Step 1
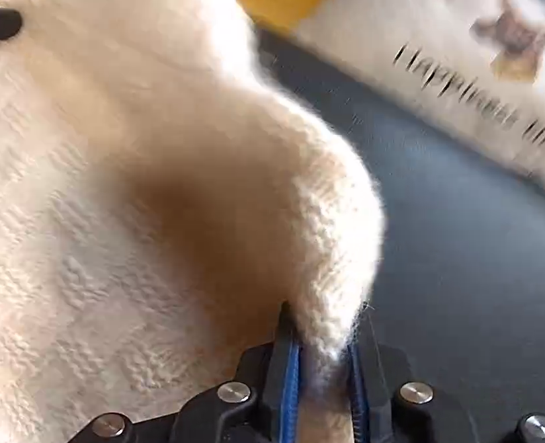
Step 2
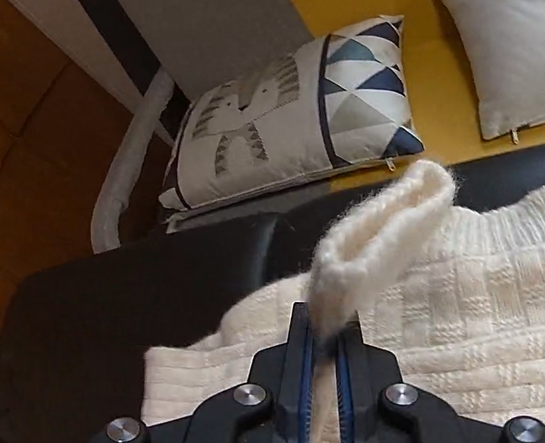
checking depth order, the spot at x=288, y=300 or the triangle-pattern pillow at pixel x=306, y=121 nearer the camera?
the spot at x=288, y=300
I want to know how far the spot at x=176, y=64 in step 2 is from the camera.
roughly 913mm
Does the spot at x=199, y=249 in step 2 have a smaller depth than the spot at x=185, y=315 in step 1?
no
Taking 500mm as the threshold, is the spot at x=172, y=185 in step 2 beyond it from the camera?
yes
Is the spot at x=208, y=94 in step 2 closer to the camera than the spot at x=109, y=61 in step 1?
no
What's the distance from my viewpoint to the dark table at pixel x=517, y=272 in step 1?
roughly 219mm
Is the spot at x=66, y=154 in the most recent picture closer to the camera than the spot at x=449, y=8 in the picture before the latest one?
no
